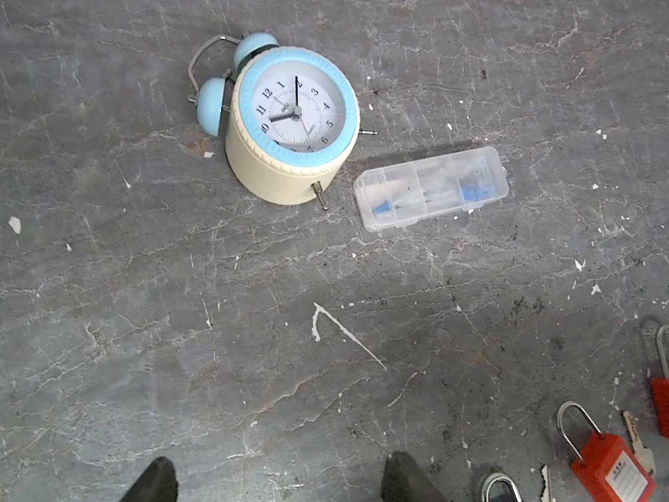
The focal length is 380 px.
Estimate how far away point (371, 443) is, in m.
0.265
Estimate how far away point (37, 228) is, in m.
0.240
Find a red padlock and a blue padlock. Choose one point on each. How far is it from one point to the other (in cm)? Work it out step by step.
Red padlock: pixel (606, 467), depth ≈ 27.9 cm
Blue padlock: pixel (501, 476), depth ≈ 28.0 cm
Gap across the image ≈ 7.7 cm
Depth gap = 28.0 - 27.9 = 0.1 cm
Straight-line distance = √(gap across the image² + depth gap²) = √(7.7² + 0.1²) = 7.7 cm
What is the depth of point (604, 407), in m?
0.312
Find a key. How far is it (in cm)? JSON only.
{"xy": [643, 453], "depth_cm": 31.1}
